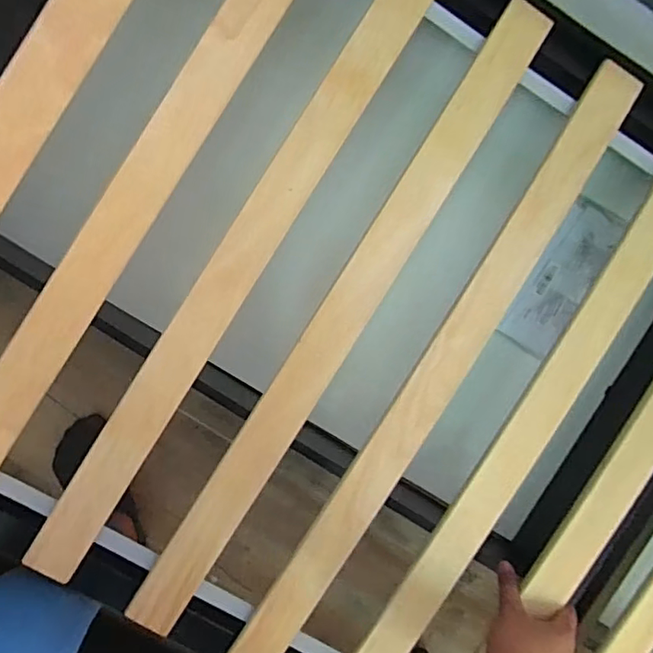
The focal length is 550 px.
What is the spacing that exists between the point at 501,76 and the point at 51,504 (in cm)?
61.9

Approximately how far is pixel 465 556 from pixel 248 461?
0.251m

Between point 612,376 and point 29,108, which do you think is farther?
point 612,376

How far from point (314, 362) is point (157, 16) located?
0.541 meters

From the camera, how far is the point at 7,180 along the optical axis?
1.484 ft

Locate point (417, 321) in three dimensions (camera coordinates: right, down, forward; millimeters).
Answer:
(126, -7, 777)

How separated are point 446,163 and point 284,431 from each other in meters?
0.311

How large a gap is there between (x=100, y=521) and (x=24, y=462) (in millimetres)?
324

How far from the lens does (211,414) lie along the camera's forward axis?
31.05 inches

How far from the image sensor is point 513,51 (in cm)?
55.1

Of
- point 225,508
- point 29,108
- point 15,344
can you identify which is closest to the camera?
point 29,108

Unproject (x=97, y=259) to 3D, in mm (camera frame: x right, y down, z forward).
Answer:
(-213, -62, 500)

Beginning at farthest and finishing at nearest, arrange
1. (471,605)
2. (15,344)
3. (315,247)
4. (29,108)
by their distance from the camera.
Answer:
1. (471,605)
2. (315,247)
3. (15,344)
4. (29,108)

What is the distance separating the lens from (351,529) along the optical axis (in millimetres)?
568

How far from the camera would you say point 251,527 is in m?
0.852

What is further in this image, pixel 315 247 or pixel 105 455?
pixel 315 247

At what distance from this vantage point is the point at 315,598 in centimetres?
56.1

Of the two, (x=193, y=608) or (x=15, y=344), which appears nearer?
(x=15, y=344)

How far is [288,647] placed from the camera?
0.577m

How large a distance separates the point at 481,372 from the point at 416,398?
0.303 m

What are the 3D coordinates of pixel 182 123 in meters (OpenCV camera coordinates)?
(-0.131, -0.183, 0.492)

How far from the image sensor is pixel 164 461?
2.612ft

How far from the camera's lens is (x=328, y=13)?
0.747m
